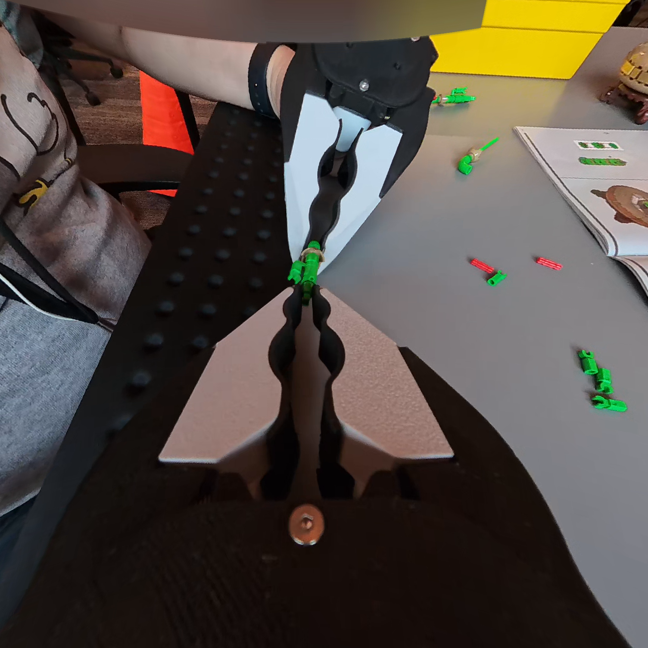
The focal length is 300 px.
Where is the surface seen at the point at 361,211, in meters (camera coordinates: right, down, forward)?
(0.023, -0.071, 0.188)

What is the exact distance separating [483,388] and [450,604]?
0.153m

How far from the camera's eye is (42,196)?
0.200 meters

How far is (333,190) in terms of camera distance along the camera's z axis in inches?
10.49

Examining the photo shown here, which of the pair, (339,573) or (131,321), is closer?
(339,573)

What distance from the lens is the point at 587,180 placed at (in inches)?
11.51

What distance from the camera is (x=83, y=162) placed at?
40.5cm

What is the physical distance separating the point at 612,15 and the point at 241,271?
0.542 meters

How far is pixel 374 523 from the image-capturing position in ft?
0.169

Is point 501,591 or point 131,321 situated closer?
point 501,591

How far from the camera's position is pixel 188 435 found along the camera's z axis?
0.224ft

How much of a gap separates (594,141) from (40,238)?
0.521m

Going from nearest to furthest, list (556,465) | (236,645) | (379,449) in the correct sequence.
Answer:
(236,645)
(379,449)
(556,465)

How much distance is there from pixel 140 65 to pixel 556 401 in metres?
0.466

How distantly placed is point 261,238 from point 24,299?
140 millimetres

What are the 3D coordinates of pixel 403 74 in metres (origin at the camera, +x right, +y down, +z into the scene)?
(0.047, -0.150, 0.176)

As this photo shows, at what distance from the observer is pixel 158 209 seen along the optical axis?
4.181 ft

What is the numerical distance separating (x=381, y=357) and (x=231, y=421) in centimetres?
4.6

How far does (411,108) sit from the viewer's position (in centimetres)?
18.4

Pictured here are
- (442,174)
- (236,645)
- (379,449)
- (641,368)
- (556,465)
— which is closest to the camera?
(236,645)

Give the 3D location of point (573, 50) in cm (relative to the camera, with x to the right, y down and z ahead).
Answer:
(31.9, -35.3, 38.9)

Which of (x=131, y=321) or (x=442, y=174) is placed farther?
(x=442, y=174)

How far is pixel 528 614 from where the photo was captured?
0.044 metres
